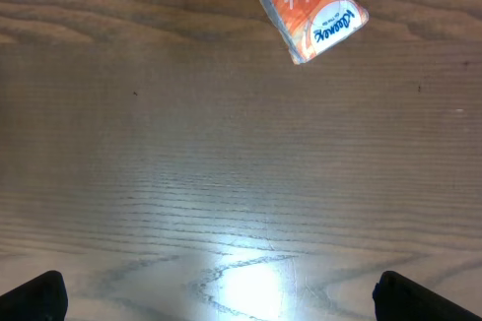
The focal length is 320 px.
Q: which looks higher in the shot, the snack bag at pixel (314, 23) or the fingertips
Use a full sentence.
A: The snack bag at pixel (314, 23) is higher in the shot.
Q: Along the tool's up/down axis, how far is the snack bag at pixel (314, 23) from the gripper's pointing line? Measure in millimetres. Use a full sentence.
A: The up/down offset of the snack bag from the tool axis, in the gripper's frame, is 72 mm up.
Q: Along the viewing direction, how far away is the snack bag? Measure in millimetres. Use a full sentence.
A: From where the picture was taken, the snack bag is about 207 mm away.
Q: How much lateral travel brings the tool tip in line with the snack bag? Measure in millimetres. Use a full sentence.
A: The lateral shift required before the jaws line up with the snack bag is 64 mm to the right.
